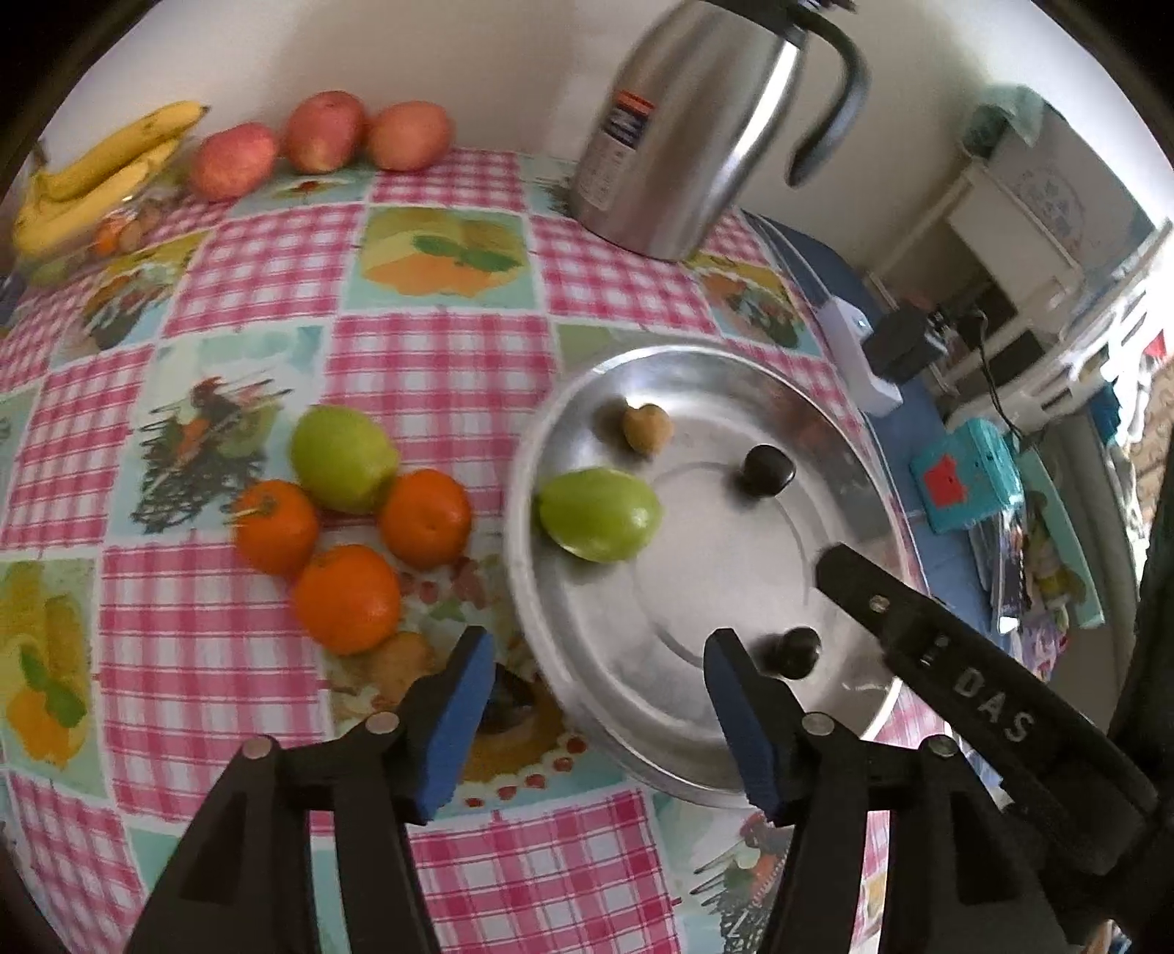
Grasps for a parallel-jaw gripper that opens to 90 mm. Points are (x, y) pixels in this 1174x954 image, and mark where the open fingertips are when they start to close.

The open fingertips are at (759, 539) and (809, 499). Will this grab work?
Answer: No

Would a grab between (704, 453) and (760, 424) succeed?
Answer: No

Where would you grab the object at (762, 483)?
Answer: [[716, 448], [796, 499]]

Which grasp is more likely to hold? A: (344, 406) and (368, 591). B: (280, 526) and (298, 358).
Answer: A

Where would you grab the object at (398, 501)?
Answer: [[345, 589], [349, 398]]

